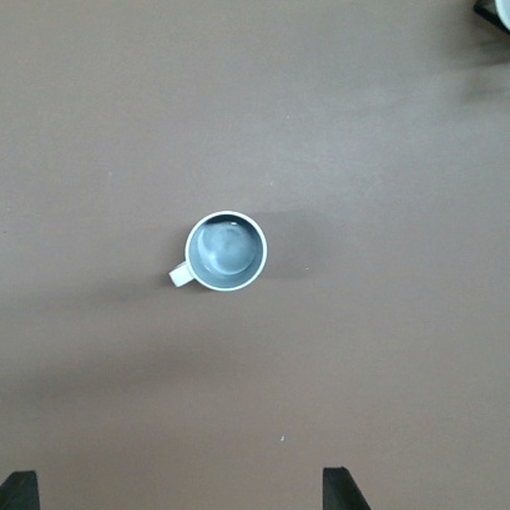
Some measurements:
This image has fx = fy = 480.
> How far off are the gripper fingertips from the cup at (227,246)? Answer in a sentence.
The separation between the fingertips and the cup at (227,246) measures 17.2 in.
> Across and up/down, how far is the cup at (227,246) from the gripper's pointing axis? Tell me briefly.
Shift 1.2 in to the right and 3.0 in up.
